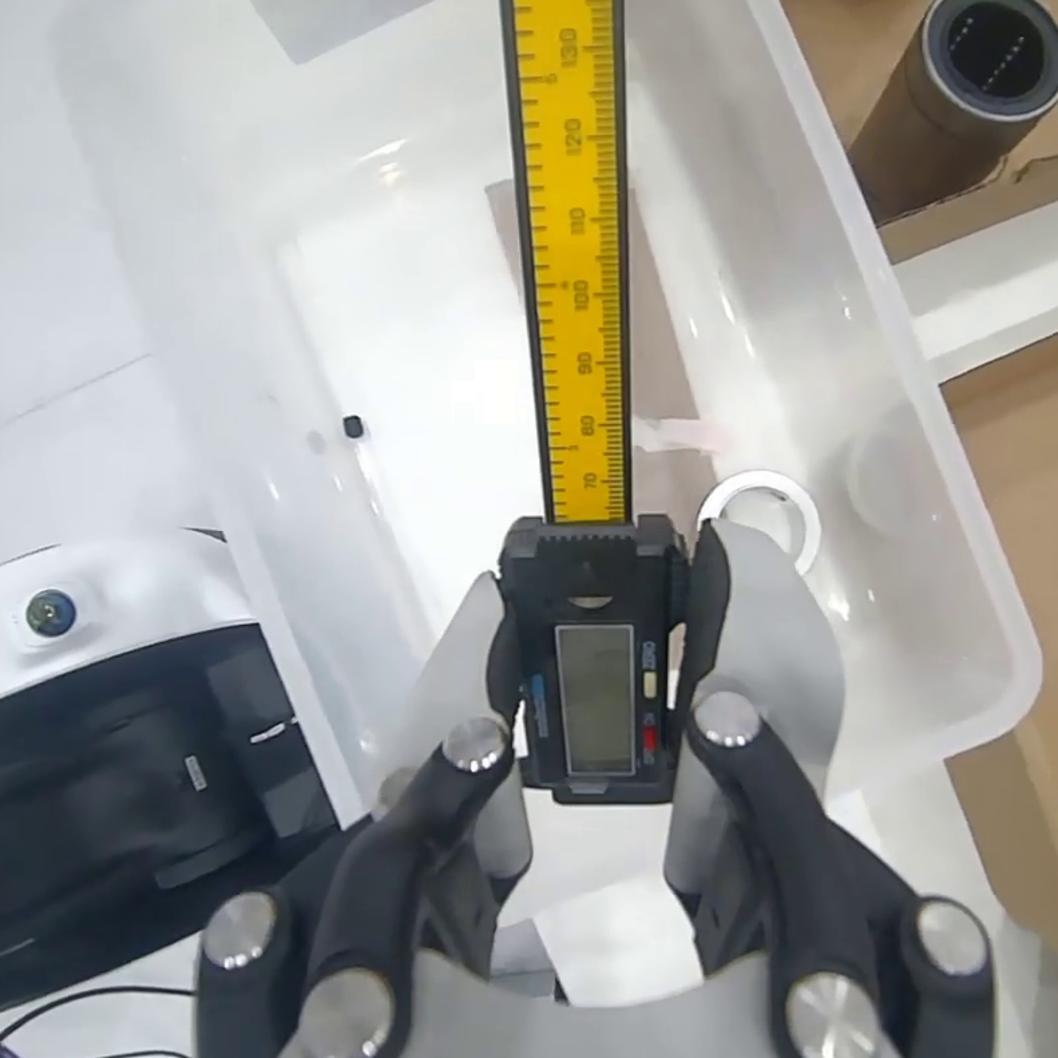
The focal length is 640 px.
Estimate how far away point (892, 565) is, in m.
0.23
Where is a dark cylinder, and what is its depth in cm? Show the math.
Location: (981, 70)
Opposite edges: (901, 60), (1005, 156)
Size in pixels = √((1005 - 901)² + (156 - 60)²) = 142 px
True size ≈ 4.7 cm
Distance from the camera = focal length · true size / size in pixels = 640 · 4.7 / 142 = 21.2 cm
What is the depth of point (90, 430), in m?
0.98
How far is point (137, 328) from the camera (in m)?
0.98
